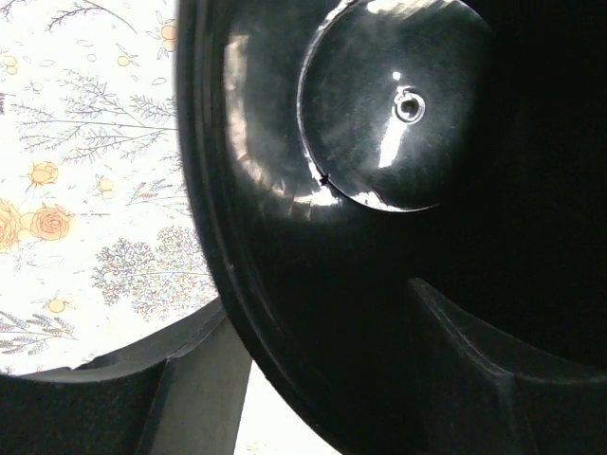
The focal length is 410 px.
<question>For this image, determine the depth of the spot at <171, 229>. Roughly is fine.</question>
<answer>about 14 in</answer>
<question>What's the spatial distance between the spot at <549, 136> and the spot at <135, 380>? Roughly is fine.</question>
<answer>about 8 in</answer>
<question>Depth reading at the spot at <163, 392>? Roughly is fine.</question>
<answer>about 3 in</answer>
<question>Now find how far the spot at <188, 397> is from the spot at <171, 229>. Roughly is fine.</question>
<answer>about 11 in</answer>
<question>Who is nearer to the camera, the spot at <36, 18> or the spot at <549, 136>?</question>
<answer>the spot at <549, 136></answer>
<question>I'd like the distance from the camera to the spot at <188, 397>. Roughly is fine.</question>
<answer>about 3 in</answer>
<question>Of the two, the spot at <354, 65> and the spot at <135, 380>, which is closest to the camera?</question>
<answer>the spot at <135, 380></answer>
<question>Q: distance between the spot at <354, 65> and the spot at <163, 392>? Roughly is fine.</question>
<answer>about 6 in</answer>
